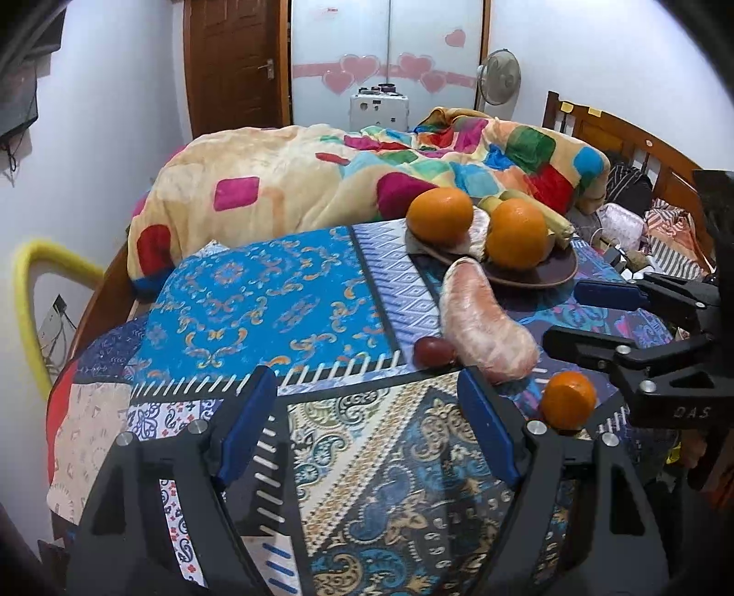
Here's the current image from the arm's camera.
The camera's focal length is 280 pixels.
- Of the two, the fan at (x=498, y=78) and the small dark red fruit at (x=434, y=352), which is closest to the camera?
- Pretty sure it's the small dark red fruit.
- Quick one: the colourful blanket at (x=321, y=184) or the spot at pixel (x=500, y=360), which is farther out from the camera?
- Farther: the colourful blanket at (x=321, y=184)
- Depth check: which is nearer the camera, the spot at pixel (x=291, y=123) or the spot at pixel (x=265, y=319)?
- The nearer one is the spot at pixel (x=265, y=319).
